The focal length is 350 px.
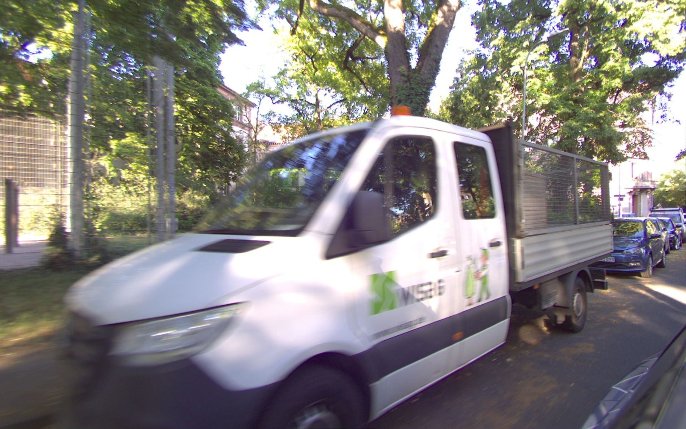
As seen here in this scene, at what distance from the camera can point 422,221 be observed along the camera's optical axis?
2.49 meters

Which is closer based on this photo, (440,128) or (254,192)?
(254,192)

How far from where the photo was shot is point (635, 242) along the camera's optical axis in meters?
8.62

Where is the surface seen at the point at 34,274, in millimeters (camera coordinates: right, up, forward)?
(-5057, -1031, 5907)

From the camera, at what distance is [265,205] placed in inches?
97.2

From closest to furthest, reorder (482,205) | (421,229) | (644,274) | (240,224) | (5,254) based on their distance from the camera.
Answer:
(240,224) < (421,229) < (482,205) < (644,274) < (5,254)

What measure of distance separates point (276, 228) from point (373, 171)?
69 centimetres

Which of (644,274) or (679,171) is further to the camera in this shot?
(679,171)

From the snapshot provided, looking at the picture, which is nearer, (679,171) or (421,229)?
(421,229)

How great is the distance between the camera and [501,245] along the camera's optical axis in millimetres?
3233

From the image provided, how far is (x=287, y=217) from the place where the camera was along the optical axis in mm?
2134

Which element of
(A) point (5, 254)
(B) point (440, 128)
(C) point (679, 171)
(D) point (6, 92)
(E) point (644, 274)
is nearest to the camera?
(B) point (440, 128)

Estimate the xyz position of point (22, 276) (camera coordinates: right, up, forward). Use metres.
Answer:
(-5.18, -1.04, 5.82)

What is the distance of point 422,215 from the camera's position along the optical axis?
257 cm

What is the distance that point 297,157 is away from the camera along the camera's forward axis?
8.50 ft

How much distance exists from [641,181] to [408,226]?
54991 mm

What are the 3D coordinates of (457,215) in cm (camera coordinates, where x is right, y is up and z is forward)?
(94, -4, 280)

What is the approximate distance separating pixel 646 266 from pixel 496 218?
8002 millimetres

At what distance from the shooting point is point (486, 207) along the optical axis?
337cm

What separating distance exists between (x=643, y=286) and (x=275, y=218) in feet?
28.0

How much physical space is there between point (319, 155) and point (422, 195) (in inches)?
33.4

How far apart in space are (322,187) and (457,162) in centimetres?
134

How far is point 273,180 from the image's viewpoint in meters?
2.52
